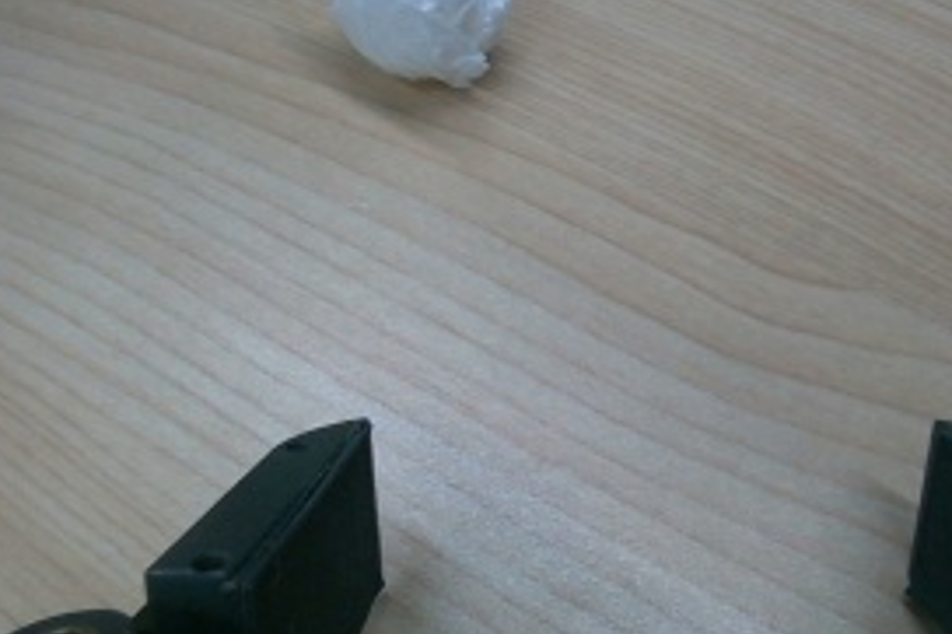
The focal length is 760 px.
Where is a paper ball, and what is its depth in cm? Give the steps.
Pixel: (421, 36)
Endpoints: (351, 42), (495, 42)
Span in pixels = 495 - 351 = 144 px
Actual span: about 2.6 cm
Depth = focal length * actual span / span in pixels = 760 * 2.6 / 144 = 13.7 cm
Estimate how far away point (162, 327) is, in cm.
13.0
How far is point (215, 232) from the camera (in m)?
0.138
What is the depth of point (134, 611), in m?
0.108
